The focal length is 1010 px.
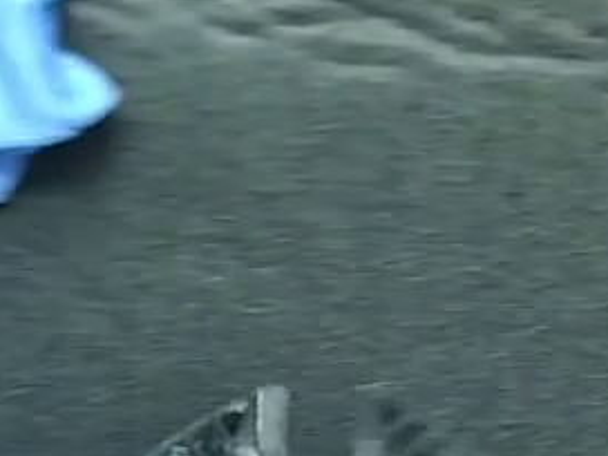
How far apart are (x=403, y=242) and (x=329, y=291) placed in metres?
0.020

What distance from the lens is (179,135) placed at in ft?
0.736

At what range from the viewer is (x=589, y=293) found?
217 millimetres

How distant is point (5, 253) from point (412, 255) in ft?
0.297

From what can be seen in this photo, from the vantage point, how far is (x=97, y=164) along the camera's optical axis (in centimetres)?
22.7

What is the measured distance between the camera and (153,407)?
0.756 feet

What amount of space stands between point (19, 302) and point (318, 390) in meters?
0.070

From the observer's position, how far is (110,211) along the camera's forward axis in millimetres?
228

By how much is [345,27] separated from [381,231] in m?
0.044

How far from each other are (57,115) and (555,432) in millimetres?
127

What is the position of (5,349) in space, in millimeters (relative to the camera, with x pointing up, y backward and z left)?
(-28, -234, 67)

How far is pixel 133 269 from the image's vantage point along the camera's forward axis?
0.228 m

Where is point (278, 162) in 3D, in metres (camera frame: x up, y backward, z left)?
(0.014, -0.222, 0.006)

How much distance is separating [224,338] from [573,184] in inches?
3.31

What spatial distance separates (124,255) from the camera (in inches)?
8.99

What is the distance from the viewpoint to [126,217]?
0.746ft

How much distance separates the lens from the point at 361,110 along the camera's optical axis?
219 mm

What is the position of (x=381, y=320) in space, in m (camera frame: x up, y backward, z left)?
(-0.021, -0.222, -0.017)
